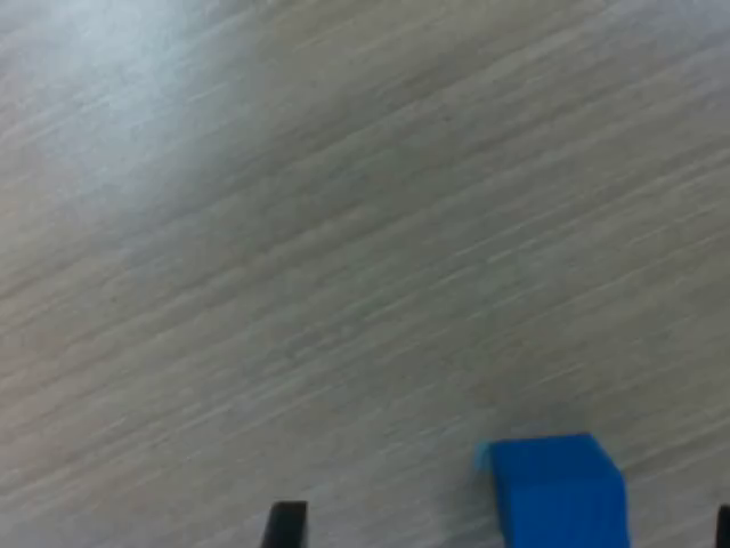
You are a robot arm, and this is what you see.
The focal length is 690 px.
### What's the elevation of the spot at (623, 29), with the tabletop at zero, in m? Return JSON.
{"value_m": 0.000}

